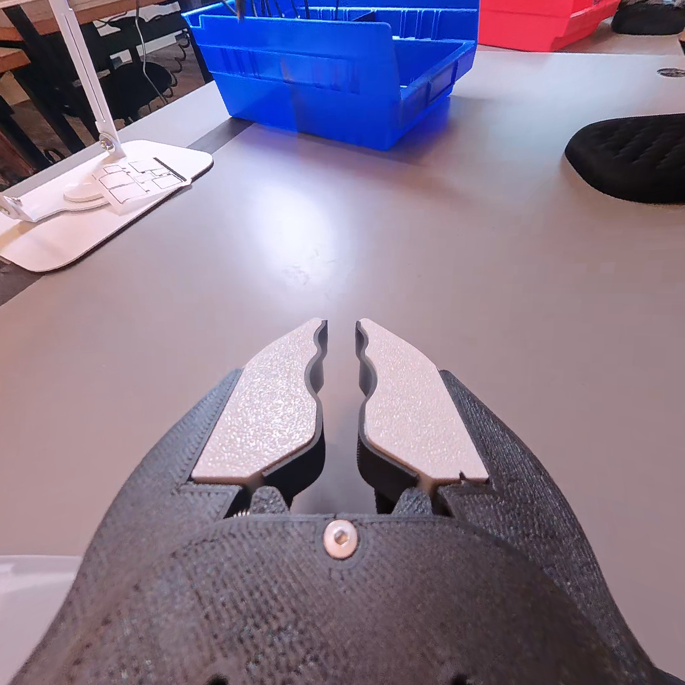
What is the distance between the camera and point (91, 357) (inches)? 7.9 inches
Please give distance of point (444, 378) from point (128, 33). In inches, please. 89.7 inches
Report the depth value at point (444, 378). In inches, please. 3.6 inches
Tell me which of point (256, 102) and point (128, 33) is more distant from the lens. point (128, 33)
